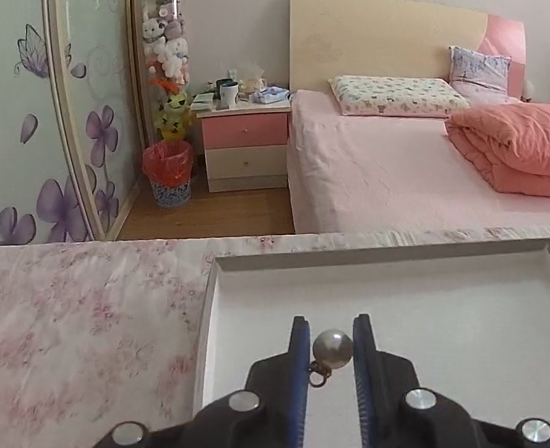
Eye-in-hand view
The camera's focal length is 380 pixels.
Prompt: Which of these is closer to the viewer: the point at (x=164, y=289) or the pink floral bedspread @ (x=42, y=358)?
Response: pink floral bedspread @ (x=42, y=358)

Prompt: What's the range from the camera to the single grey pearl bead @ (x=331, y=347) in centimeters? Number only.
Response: 11

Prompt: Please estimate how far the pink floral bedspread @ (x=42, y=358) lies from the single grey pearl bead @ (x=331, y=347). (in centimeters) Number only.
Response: 26

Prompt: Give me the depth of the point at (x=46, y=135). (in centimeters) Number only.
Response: 115

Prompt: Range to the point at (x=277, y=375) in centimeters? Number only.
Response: 9

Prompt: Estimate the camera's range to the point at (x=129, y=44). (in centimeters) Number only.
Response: 181

